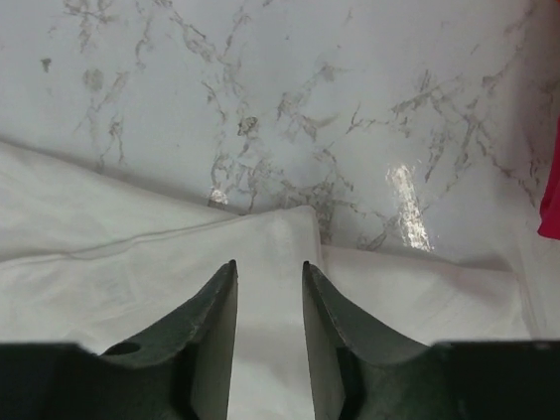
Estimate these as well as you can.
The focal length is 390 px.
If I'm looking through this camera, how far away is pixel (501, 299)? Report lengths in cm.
Depth: 18.9 centimetres.

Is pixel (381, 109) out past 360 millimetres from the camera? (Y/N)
N

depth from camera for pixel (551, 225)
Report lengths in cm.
I'd estimate 15.6 centimetres.

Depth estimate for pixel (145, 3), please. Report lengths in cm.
That's 21.2 centimetres.

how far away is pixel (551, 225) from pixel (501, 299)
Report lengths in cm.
The distance is about 5.0 centimetres.

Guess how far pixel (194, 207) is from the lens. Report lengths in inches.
About 8.8 inches from the camera.

